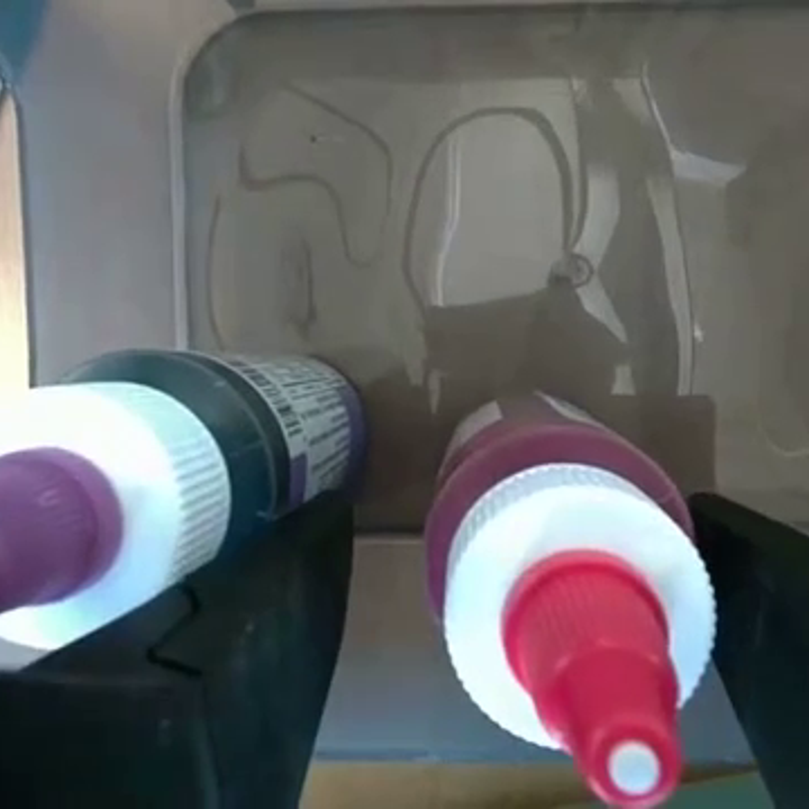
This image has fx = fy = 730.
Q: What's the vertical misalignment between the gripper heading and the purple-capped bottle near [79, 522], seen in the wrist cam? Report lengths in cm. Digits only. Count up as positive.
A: 2.2
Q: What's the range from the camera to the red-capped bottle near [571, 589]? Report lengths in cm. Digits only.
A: 6.6
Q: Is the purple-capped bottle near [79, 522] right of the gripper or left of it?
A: left
